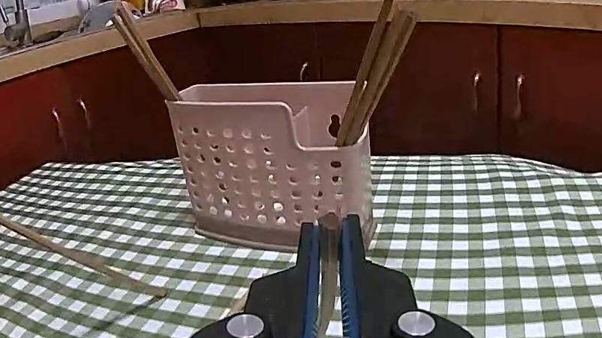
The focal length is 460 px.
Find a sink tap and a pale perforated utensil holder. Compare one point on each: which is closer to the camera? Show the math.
Sink tap: pixel (15, 30), depth ~ 105.9 cm
Pale perforated utensil holder: pixel (264, 162), depth ~ 39.5 cm
Compare the depths: 39.5 < 105.9
Closer: pale perforated utensil holder
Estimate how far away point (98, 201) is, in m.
0.552
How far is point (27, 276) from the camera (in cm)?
38.1
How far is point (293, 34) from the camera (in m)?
0.920
